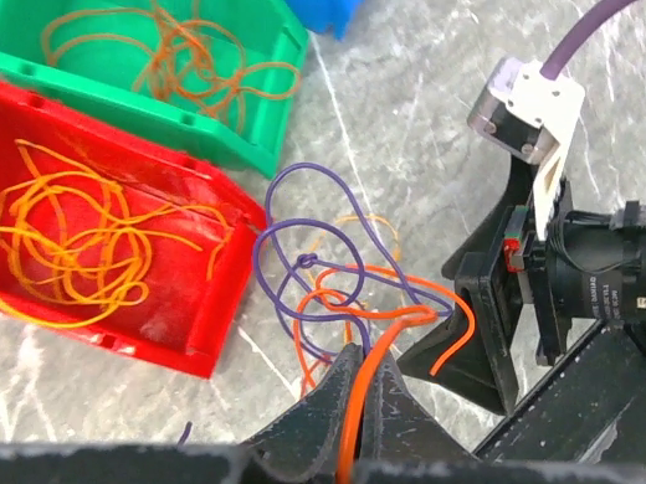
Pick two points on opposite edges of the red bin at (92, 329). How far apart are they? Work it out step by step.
Actual size ≈ 11.9 cm
Edges: (36, 322), (107, 125)
Apparent size = √((107 − 36)² + (322 − 125)²) = 209 px
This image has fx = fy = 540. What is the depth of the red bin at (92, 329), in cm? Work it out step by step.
Distance = focal length × actual size / apparent size = 540 × 11.9 / 209 = 30.7 cm
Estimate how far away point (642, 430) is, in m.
0.464
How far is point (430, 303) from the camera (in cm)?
43.2
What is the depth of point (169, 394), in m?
0.367
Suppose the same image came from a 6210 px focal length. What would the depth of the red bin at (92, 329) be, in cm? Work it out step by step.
Distance = focal length × actual size / apparent size = 6210 × 11.9 / 209 = 353.6 cm
